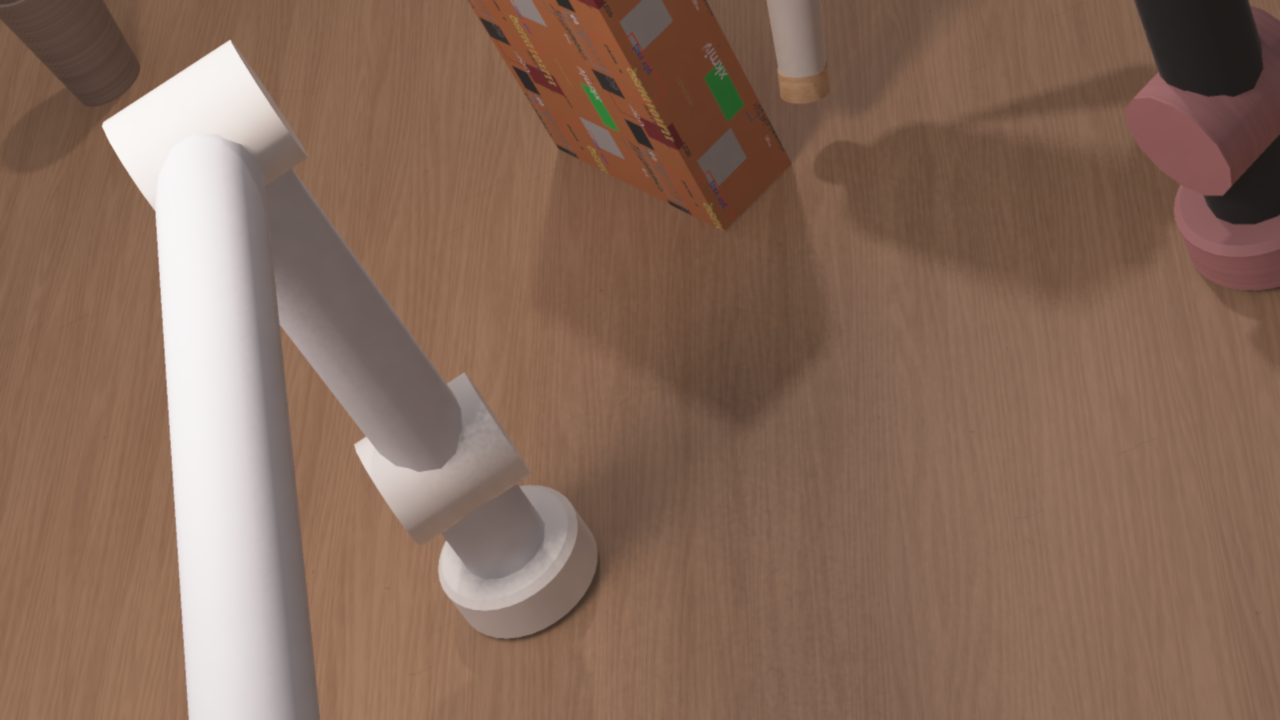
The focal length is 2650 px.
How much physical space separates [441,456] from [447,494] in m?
0.02

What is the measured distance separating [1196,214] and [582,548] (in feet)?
1.23

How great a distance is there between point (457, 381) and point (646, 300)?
0.22 meters

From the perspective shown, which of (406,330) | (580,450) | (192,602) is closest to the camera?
(192,602)

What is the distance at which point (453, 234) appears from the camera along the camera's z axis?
1.71 meters

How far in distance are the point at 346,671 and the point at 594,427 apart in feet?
0.66

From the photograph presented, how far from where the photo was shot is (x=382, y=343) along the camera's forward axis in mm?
1313

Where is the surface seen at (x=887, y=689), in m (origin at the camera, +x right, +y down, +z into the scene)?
(0.124, 0.165, 1.331)

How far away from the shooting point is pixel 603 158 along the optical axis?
1666mm

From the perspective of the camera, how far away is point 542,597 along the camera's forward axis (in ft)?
4.70

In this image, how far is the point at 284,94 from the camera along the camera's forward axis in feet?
6.20

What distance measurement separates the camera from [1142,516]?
133.6 cm

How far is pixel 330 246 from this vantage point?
1270 mm

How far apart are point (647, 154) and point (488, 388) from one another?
0.560 feet

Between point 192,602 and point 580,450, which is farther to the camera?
point 580,450

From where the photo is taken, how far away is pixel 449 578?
4.778 feet

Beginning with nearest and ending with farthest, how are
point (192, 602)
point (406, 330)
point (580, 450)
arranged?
point (192, 602)
point (406, 330)
point (580, 450)

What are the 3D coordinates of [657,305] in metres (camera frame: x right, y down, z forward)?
(0.010, -0.033, 1.585)

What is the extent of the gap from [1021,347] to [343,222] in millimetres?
523

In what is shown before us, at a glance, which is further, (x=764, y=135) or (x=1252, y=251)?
(x=764, y=135)

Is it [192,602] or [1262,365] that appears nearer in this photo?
[192,602]

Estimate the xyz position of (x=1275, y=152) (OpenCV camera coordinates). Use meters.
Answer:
(0.325, -0.106, 1.357)

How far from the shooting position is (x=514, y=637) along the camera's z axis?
145.1 cm
